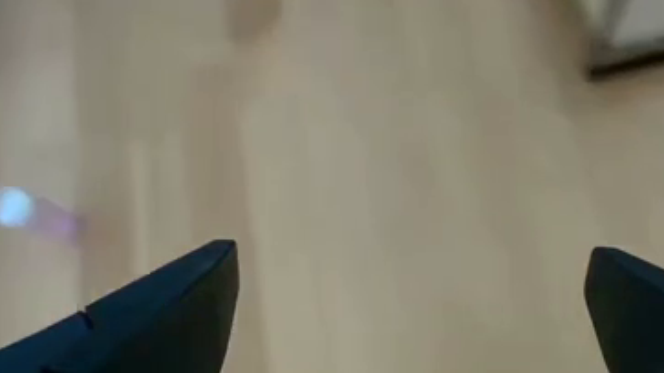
Going 20 centimeters along the direction the fingers point: short of the white cap located at (11, 200) still?
[A] No
[B] Yes
[B] Yes
How much do the fingers need to go left or right to get in line with the white cap located at (11, 200)?
[A] left 25 centimeters
[B] right 25 centimeters
[A] left 25 centimeters
